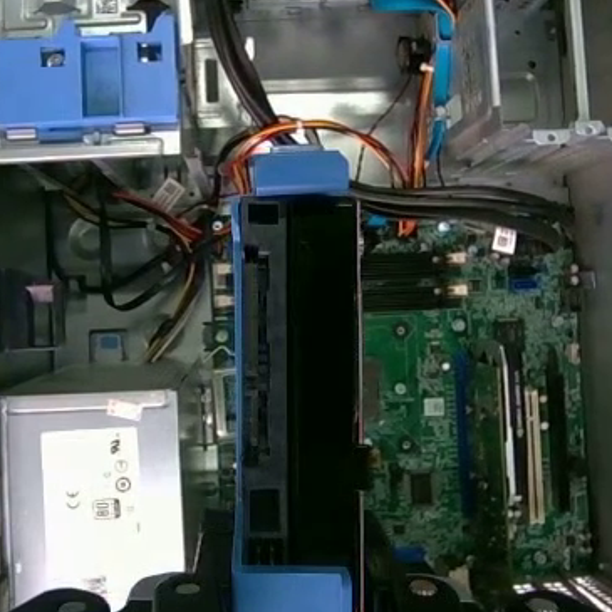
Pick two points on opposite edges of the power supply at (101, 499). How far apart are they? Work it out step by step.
Actual size ≈ 7.8 cm
Edge pixels: (5, 504), (181, 495)
Size in the image = sqrt((181 - 5)^2 + (504 - 495)^2) = 176 px
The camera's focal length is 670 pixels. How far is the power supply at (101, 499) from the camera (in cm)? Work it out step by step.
Depth = focal length * actual size / size in the image = 670 * 7.8 / 176 = 29.7 cm
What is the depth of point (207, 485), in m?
0.424
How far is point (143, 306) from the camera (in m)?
0.446
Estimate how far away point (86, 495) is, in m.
0.292
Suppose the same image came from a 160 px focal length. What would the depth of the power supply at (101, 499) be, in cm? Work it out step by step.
Depth = focal length * actual size / size in the image = 160 * 7.8 / 176 = 7.1 cm
